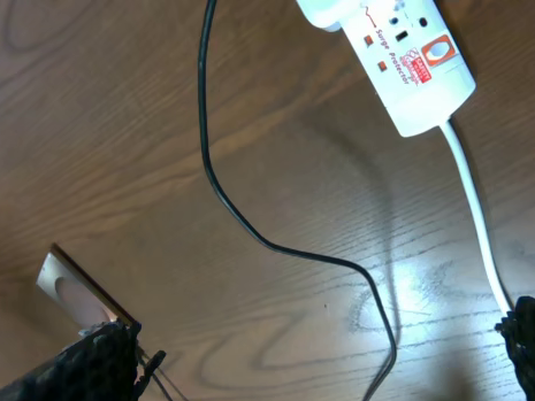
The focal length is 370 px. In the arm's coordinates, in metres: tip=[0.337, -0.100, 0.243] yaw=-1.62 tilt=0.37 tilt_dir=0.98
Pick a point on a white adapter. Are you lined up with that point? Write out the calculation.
White adapter: pixel (399, 36)
Spot straight below the gripper: (402, 179)
Offset right in the image ≈ -0.007 m
Offset up in the image ≈ 0.115 m
Image right, in the arm's axes = (cos(yaw), sin(yaw)) = (cos(-1.62), sin(-1.62)) = (-0.049, -0.999)
Image up, in the arm's axes = (-sin(yaw), cos(yaw)) = (0.999, -0.049)
Move = offset right · image right + offset up · image up = -0.007 · (-0.049, -0.999) + 0.115 · (0.999, -0.049) = (0.115, 0.001) m
Target = tip + move = (0.337, -0.100) + (0.115, 0.001) = (0.452, -0.099) m
Distance to move = √(0.115² + 0.001²) = 0.115 m
Lined up (within 0.02 m)? 0.115 ≥ 0.02, so no
